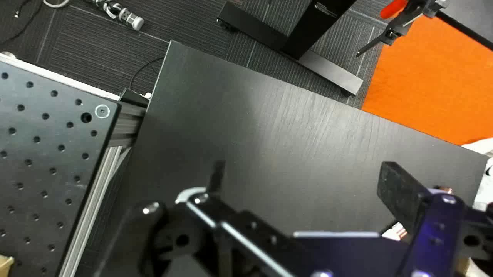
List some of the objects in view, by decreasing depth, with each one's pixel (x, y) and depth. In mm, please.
- orange mat: [435, 80]; 1249 mm
- black perforated metal board: [54, 134]; 304 mm

